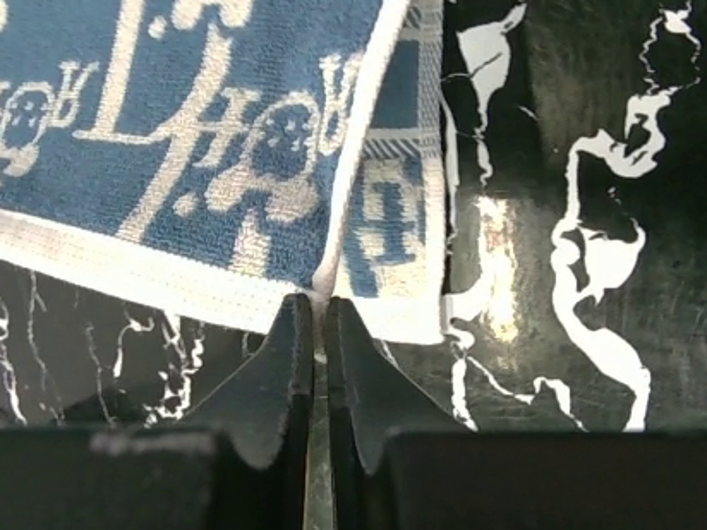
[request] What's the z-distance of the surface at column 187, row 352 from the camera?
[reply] The depth is 28.6 cm.
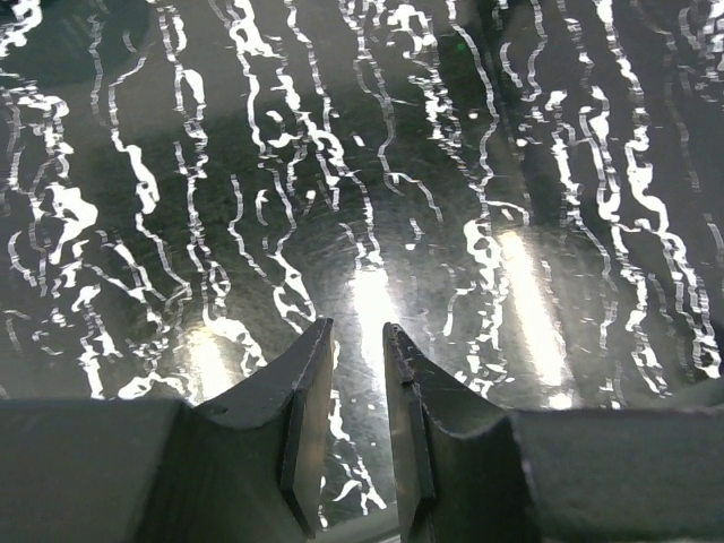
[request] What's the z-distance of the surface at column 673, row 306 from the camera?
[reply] The depth is 40.3 cm.
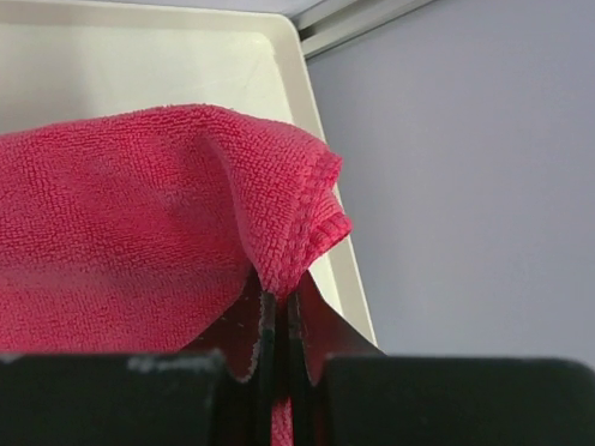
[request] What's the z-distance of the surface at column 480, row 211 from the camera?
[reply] The depth is 33.0 cm.
